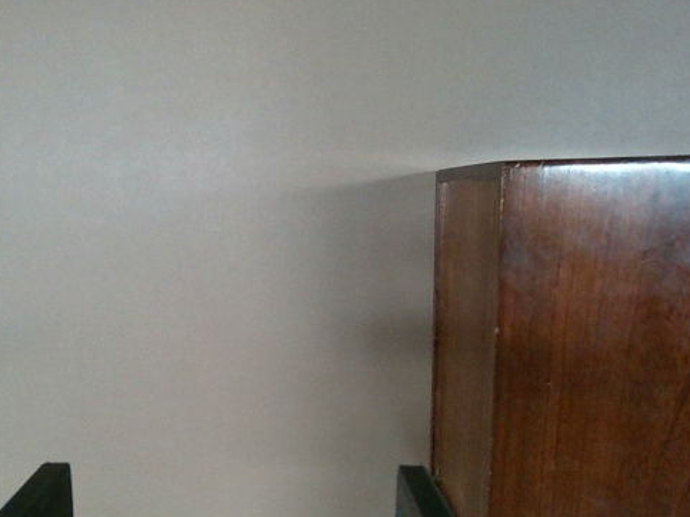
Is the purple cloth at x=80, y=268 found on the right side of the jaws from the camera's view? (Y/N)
This photo doesn't show any purple cloth.
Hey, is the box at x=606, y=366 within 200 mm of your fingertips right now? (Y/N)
N
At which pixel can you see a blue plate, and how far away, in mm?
This photo doesn't show any blue plate.
